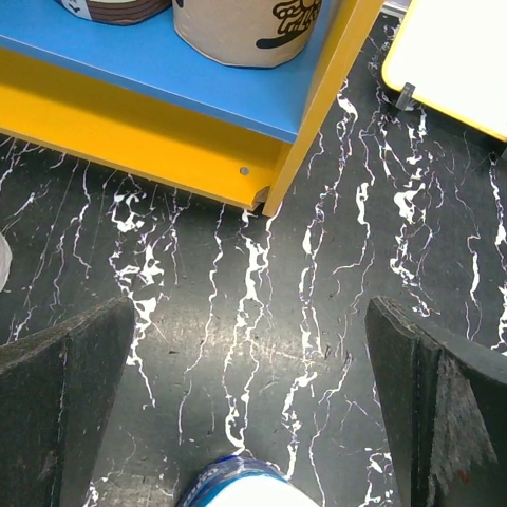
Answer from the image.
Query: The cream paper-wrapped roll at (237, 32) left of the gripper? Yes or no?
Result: yes
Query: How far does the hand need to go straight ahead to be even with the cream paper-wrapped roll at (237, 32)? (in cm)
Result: around 20.7 centimetres
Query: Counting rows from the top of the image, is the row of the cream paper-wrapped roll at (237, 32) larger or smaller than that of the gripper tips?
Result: smaller
